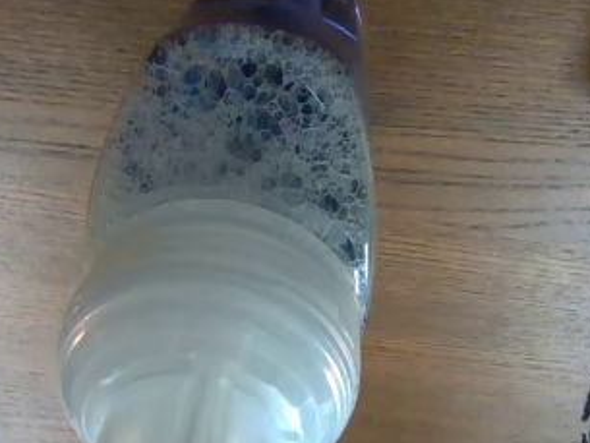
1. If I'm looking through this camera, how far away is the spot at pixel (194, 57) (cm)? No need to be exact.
Approximately 9 cm.
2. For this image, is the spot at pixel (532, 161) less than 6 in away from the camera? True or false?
False.
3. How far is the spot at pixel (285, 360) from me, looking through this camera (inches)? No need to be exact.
Approximately 3 in.
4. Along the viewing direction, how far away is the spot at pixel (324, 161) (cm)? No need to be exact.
Approximately 9 cm.
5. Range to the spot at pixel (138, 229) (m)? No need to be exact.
Approximately 0.09 m.
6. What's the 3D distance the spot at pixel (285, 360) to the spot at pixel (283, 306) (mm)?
Approximately 6 mm.
